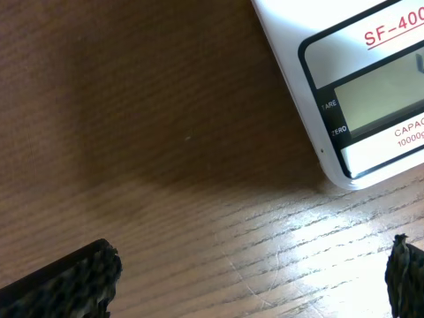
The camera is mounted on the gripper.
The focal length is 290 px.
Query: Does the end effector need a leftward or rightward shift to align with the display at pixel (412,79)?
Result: right
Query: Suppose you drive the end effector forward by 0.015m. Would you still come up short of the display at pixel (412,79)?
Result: Yes
